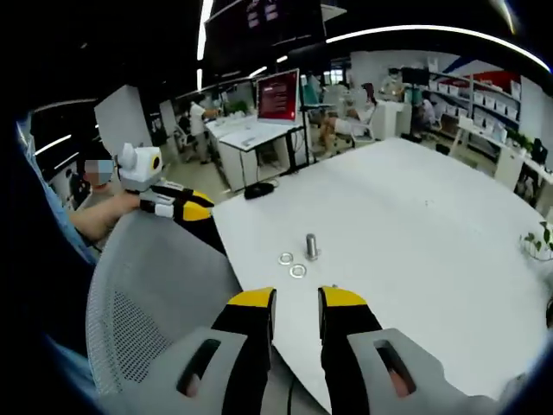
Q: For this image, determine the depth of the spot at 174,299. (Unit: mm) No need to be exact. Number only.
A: 214
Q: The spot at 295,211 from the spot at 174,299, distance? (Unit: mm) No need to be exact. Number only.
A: 419
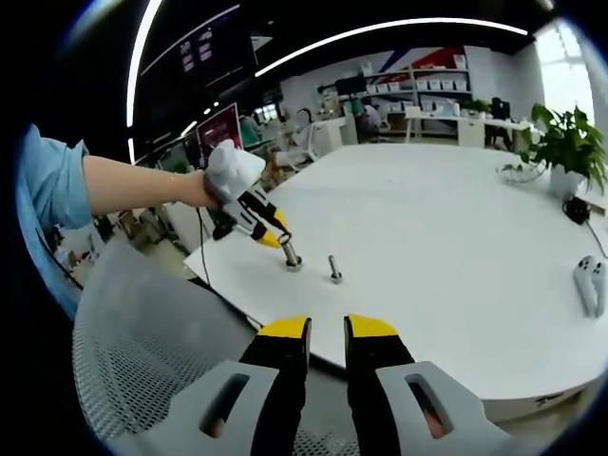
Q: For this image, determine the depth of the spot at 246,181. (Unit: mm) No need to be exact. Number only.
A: 261
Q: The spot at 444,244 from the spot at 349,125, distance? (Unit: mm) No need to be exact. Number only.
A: 4101
